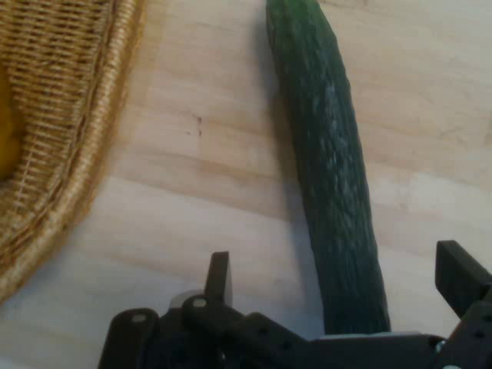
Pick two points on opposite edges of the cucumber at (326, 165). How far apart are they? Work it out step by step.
Actual size ≈ 3.5 cm
Endpoints: (297, 171), (363, 158)
Apparent size = sqrt((363 - 297)^2 + (171 - 158)^2) = 67 px
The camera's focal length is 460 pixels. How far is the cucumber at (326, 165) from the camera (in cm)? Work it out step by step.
Distance = focal length * actual size / apparent size = 460 * 3.5 / 67 = 24.0 cm
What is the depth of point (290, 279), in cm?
27.4
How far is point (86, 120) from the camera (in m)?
0.228
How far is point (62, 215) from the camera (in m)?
0.231
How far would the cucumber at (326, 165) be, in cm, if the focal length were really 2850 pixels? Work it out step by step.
Distance = focal length * actual size / apparent size = 2850 * 3.5 / 67 = 148.9 cm
